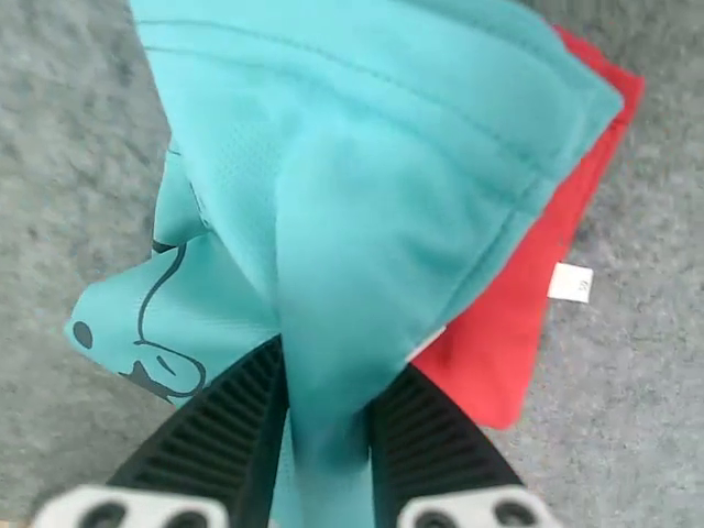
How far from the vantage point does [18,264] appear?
0.214 metres

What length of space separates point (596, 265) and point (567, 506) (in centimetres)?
14.6

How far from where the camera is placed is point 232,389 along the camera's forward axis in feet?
0.339

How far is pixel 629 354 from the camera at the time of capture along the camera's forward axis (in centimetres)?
25.7

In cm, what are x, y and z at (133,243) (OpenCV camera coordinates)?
(-9.2, -0.7, 21.5)

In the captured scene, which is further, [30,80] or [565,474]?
[565,474]

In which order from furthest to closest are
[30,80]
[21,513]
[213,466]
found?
[21,513] → [30,80] → [213,466]

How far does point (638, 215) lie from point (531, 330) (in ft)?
0.252

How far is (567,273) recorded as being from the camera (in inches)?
9.29

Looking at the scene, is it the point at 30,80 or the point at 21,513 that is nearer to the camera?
the point at 30,80

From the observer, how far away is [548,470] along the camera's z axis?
27.6 centimetres

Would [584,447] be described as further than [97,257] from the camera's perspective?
Yes

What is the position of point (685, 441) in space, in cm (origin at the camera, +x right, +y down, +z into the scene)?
(19.0, 10.2, 27.9)

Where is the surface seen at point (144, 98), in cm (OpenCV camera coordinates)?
(-8.0, -6.4, 19.7)

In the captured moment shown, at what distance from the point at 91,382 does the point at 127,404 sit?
0.019 m

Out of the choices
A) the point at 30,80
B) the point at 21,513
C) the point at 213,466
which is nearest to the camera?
the point at 213,466

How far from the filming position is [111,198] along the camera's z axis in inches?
8.20

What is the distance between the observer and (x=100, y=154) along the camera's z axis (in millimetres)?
202

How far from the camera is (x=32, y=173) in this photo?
20.3 cm

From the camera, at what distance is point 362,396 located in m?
0.119

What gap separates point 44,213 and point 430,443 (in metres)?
0.191

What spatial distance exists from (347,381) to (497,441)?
7.12 inches

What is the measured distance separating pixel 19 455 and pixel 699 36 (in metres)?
0.364
